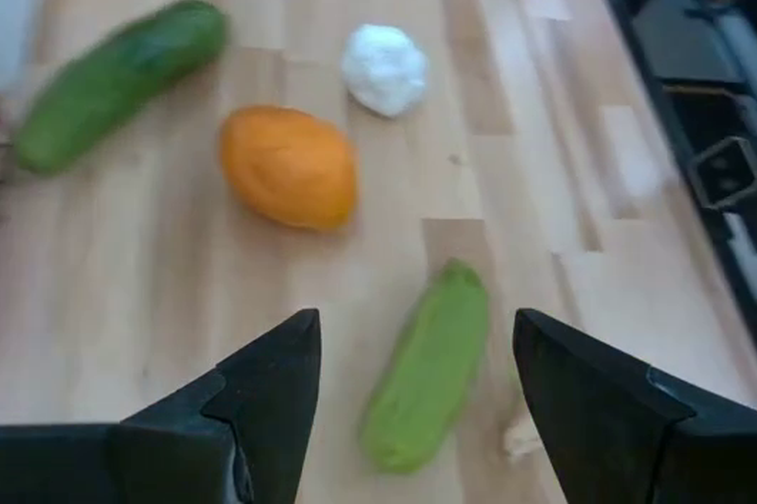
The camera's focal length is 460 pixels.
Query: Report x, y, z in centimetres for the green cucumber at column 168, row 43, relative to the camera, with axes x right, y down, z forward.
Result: (-13.0, -13.2, 28.9)
